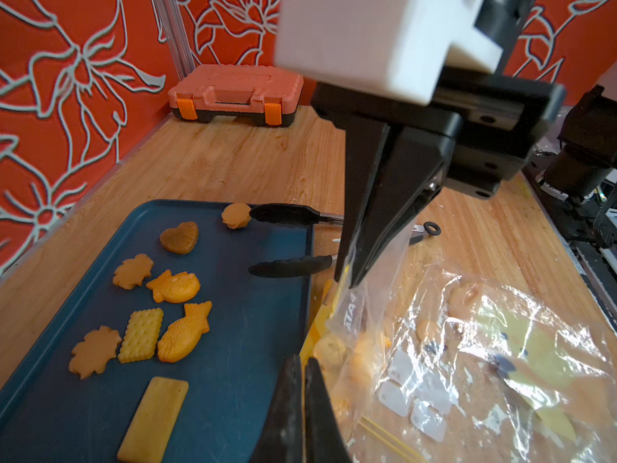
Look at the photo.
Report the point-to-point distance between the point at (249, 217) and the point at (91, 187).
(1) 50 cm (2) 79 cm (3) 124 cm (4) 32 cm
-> (4)
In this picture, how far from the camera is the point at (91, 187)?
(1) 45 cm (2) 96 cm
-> (1)
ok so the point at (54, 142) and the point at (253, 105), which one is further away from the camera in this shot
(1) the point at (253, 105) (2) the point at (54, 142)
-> (1)
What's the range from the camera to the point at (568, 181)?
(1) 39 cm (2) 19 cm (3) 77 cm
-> (1)
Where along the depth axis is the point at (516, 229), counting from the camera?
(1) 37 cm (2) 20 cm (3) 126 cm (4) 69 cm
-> (1)
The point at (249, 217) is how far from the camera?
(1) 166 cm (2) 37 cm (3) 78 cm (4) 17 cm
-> (2)
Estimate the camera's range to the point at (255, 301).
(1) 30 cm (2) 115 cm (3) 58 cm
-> (1)
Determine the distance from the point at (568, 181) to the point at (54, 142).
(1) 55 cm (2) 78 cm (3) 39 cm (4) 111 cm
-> (2)
